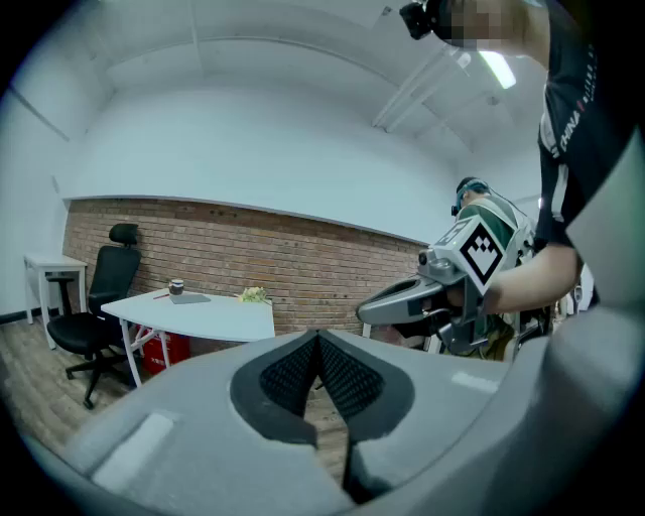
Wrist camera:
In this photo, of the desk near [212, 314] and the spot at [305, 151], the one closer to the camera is the desk near [212, 314].
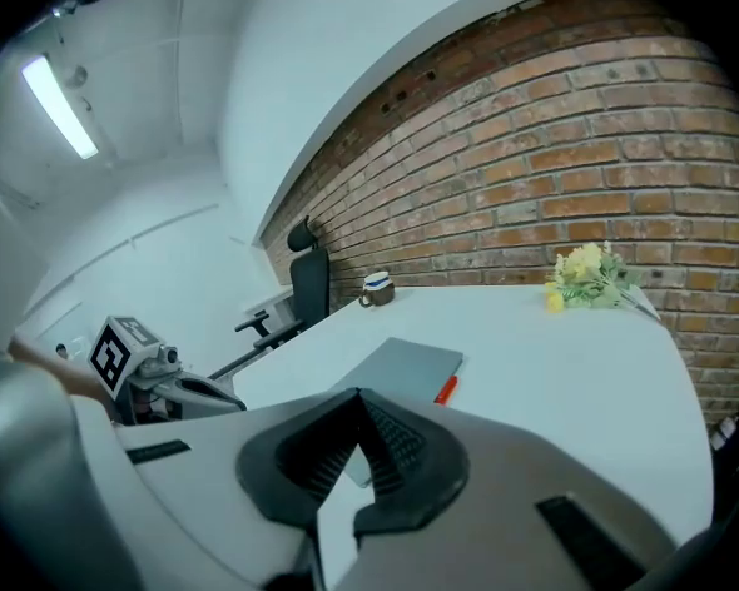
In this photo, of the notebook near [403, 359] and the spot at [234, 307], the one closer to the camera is the notebook near [403, 359].
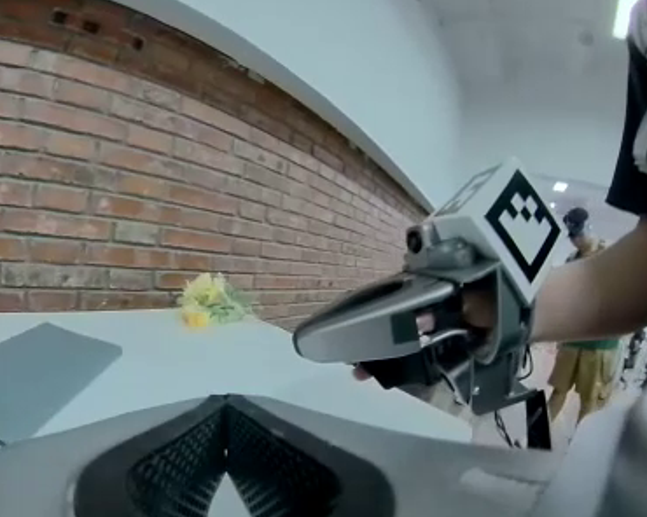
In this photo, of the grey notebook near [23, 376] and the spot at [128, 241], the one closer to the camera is the grey notebook near [23, 376].
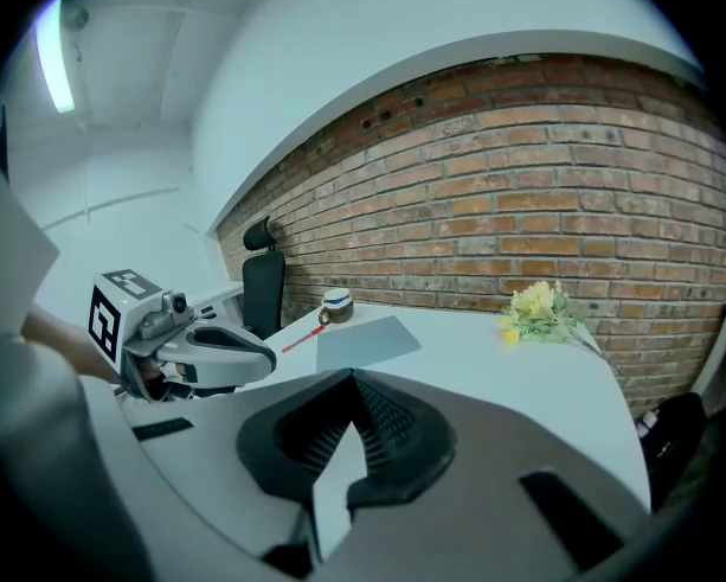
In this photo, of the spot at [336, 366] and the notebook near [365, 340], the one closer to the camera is the spot at [336, 366].
